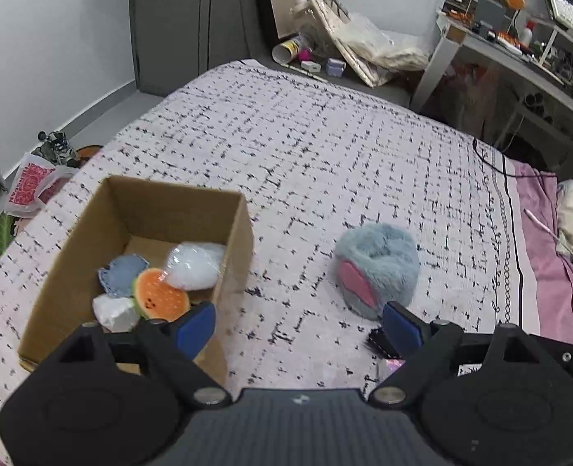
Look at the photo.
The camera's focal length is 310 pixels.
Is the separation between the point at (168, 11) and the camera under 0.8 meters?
no

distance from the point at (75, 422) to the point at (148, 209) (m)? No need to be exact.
0.29 meters

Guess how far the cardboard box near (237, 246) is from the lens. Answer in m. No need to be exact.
0.25 meters

